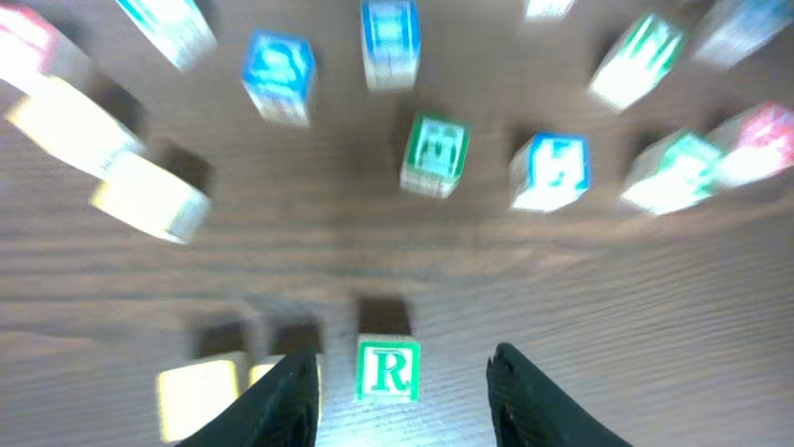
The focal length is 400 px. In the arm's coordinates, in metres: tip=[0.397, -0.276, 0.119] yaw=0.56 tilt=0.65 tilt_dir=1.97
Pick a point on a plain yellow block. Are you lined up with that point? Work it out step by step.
Plain yellow block: at (196, 386)
Where the gripper would land if lowered straight down: (371, 331)
Error right in the image ~ -0.079 m
Error up in the image ~ -0.024 m
Image right, in the arm's axes = (cos(yaw), sin(yaw)) = (cos(0.56), sin(0.56)) = (0.847, 0.531)
Image up, in the arm's axes = (-sin(yaw), cos(yaw)) = (-0.531, 0.847)
Move = error right * image right + error up * image up = -0.079 * (0.847, 0.531) + (-0.024) * (-0.531, 0.847) = (-0.054, -0.062) m
Goal = tip + move = (0.397, -0.276) + (-0.054, -0.062) = (0.343, -0.338) m
Length of the move = sqrt((-0.054)**2 + (-0.062)**2) = 0.082 m
Lined up (within 0.02 m)? 0.082 >= 0.02, so no
